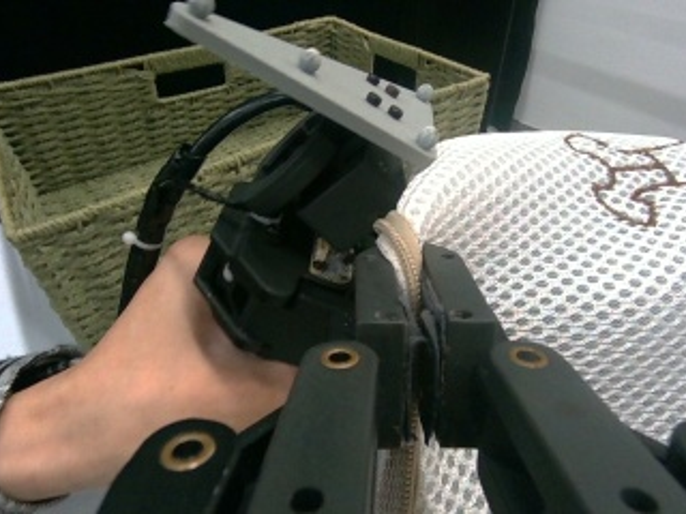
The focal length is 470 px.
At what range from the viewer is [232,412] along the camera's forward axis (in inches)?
6.43

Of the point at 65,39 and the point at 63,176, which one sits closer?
the point at 63,176

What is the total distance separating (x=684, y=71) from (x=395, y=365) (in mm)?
1614

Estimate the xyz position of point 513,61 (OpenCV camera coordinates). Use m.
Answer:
(0.589, -0.677, 1.575)

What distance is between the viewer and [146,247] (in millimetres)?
191

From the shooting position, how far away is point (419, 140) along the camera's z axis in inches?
4.77

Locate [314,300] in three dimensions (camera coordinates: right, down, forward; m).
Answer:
(-0.008, 0.013, 0.142)

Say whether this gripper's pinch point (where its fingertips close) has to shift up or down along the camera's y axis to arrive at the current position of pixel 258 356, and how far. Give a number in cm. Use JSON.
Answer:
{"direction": "down", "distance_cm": 2.9}

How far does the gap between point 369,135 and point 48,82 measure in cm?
44.6

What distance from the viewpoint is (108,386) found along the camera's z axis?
0.540ft

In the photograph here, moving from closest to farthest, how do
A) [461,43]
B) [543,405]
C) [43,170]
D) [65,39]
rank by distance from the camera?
[543,405] → [43,170] → [65,39] → [461,43]

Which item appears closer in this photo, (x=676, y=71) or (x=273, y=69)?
(x=273, y=69)

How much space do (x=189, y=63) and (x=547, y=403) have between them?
1.723 ft

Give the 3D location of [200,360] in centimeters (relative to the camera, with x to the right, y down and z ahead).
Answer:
(-4.9, 3.6, 16.5)

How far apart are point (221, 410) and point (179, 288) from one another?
0.153 feet

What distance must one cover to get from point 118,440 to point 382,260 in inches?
4.70

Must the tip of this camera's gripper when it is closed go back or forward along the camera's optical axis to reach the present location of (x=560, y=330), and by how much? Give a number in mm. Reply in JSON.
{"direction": "forward", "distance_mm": 52}

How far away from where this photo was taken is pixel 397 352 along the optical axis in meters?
0.077

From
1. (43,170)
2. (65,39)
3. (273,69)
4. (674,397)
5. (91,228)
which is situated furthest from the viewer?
(65,39)

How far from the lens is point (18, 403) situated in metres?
0.171

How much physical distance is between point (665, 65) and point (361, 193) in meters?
1.570

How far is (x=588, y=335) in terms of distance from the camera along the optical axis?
0.164m

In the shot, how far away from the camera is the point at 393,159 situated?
0.447ft

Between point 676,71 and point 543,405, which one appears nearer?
point 543,405

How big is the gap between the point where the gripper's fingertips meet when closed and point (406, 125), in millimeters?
47

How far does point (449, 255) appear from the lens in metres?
0.107

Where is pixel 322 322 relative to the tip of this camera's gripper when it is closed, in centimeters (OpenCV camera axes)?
(-2.0, 1.4, 3.3)
